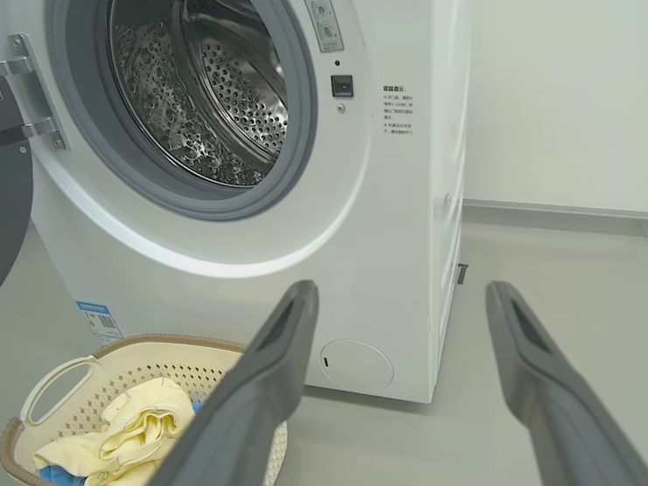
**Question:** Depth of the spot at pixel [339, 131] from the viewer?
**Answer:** Close to 0.481 m.

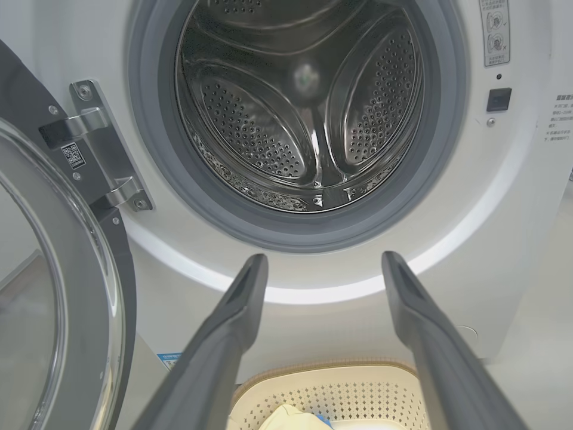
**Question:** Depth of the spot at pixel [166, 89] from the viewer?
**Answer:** Close to 0.310 m.

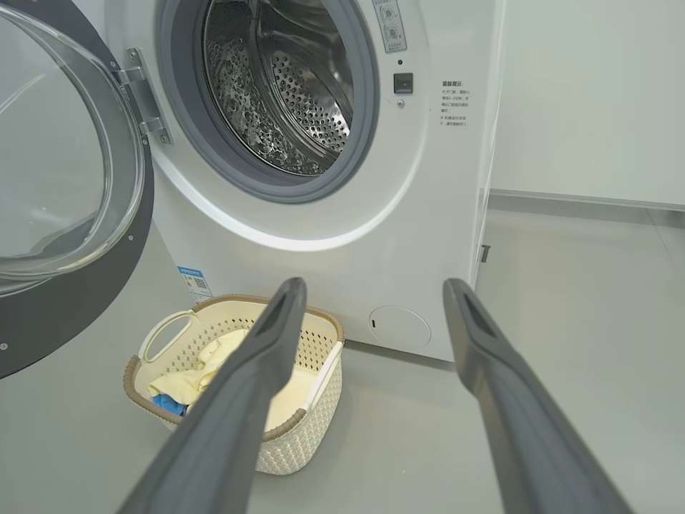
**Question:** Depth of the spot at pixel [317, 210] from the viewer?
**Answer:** Close to 0.557 m.

